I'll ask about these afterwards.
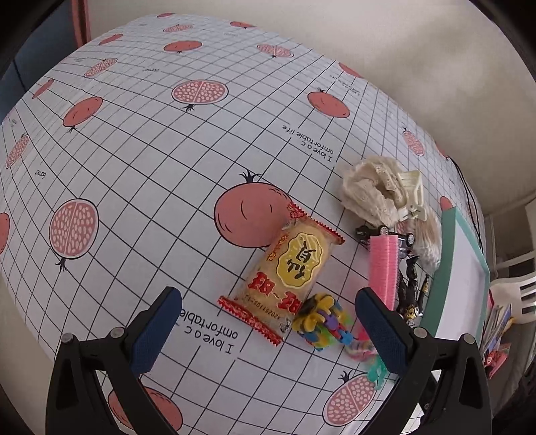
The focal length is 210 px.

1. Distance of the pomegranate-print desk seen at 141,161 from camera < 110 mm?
no
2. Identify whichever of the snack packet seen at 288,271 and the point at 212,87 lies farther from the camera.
the point at 212,87
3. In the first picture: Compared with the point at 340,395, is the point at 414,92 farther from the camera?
yes
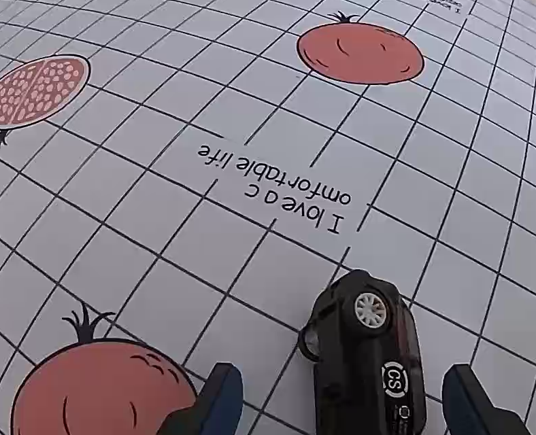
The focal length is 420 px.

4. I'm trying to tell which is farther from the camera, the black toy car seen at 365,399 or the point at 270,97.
the point at 270,97
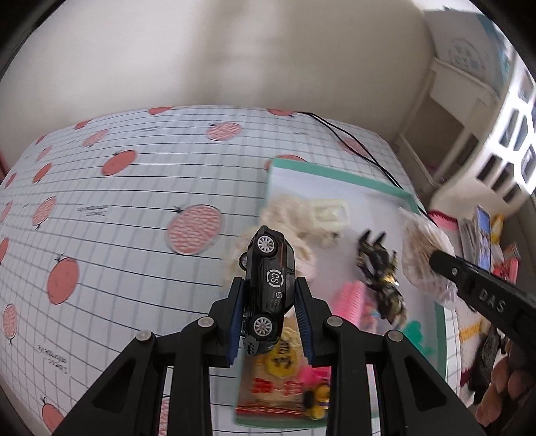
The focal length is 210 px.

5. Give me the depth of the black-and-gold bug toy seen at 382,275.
183 mm
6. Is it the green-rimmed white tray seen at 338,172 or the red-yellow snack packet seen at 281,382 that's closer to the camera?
the red-yellow snack packet
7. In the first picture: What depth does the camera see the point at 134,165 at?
162 mm
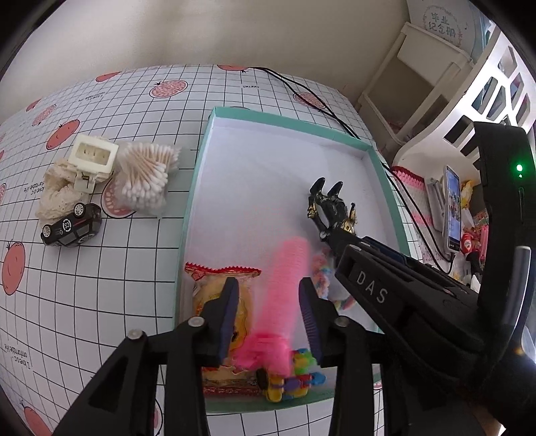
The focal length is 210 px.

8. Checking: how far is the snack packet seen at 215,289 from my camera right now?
135 mm
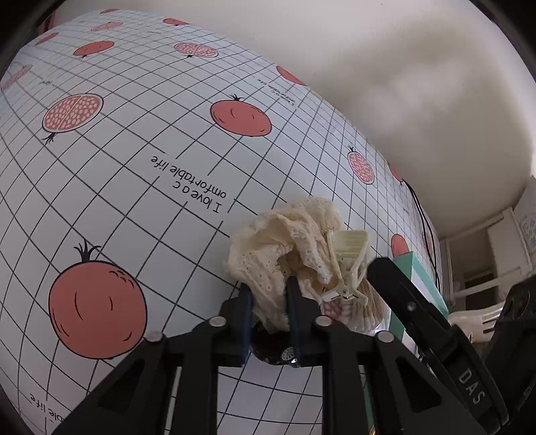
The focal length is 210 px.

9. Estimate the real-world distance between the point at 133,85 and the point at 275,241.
217 mm
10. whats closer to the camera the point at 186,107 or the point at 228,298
the point at 228,298
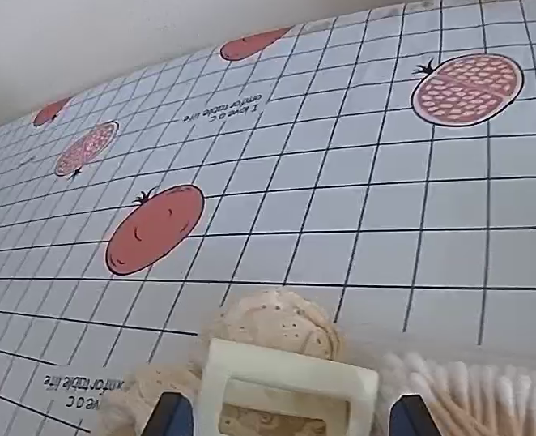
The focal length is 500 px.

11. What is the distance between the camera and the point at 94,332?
259 mm
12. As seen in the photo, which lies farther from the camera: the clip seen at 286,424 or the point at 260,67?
the point at 260,67
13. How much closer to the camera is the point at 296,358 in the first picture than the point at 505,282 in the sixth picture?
25 mm
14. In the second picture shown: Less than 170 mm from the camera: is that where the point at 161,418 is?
yes
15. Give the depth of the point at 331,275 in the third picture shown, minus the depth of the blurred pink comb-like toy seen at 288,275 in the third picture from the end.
50 mm
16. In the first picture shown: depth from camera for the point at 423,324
183 mm
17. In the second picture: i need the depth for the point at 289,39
222 mm
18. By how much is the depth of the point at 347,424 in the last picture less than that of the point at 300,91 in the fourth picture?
210 mm
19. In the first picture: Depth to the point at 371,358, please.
164 mm
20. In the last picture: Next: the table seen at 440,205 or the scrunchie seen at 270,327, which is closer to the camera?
the scrunchie
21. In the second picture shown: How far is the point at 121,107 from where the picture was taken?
191 mm
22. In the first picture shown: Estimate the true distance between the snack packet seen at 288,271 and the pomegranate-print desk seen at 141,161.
169 mm
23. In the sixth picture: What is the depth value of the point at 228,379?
135 mm
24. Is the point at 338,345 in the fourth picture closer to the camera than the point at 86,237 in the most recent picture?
yes
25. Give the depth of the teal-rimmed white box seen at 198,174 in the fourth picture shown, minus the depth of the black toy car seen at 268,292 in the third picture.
72 mm
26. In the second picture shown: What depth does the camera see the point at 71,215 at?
159 mm
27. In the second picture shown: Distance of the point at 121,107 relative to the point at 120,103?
3 mm
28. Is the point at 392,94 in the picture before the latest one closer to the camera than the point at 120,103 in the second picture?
no
